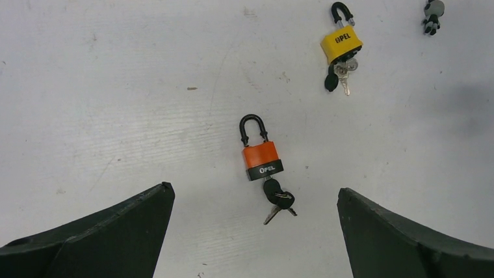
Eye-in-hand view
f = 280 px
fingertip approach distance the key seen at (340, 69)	27.5 centimeters
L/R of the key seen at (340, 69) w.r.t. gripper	right
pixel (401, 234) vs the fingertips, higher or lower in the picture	lower
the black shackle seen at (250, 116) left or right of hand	left
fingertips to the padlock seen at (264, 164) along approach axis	13.9 centimeters
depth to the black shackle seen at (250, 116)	37.1 centimeters
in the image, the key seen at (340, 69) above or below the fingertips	above
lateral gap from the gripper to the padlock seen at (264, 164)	0.4 centimeters to the right
